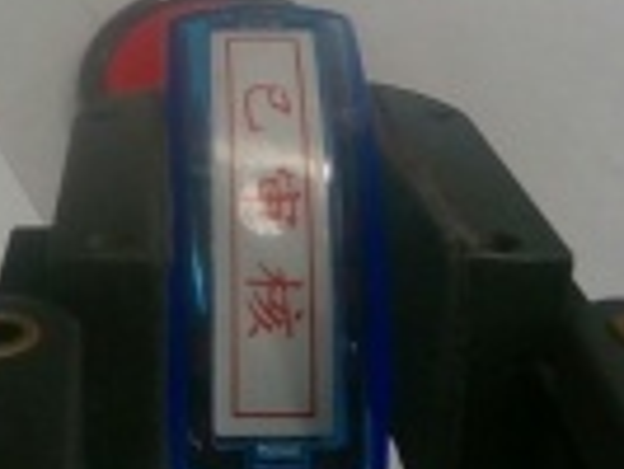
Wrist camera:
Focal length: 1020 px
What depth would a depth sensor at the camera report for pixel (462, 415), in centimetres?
8.0 cm

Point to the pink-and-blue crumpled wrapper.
There isn't a pink-and-blue crumpled wrapper in this view.

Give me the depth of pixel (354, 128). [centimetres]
9.3 cm

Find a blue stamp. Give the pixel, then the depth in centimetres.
(269, 241), 8.8 cm

